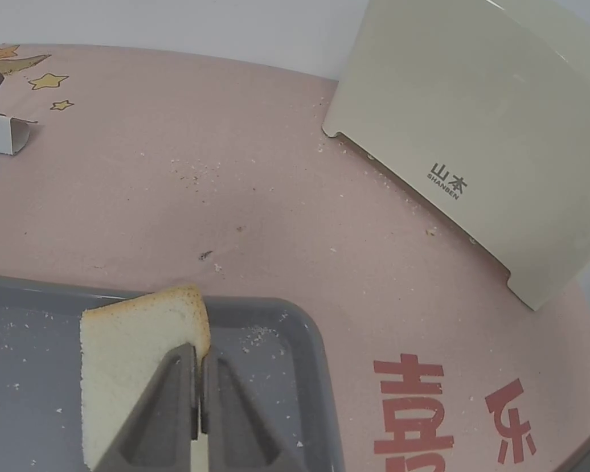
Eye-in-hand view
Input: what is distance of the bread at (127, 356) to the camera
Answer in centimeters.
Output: 8.2 cm
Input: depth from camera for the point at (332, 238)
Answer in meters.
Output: 0.179 m
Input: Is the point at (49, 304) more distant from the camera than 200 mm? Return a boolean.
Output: False
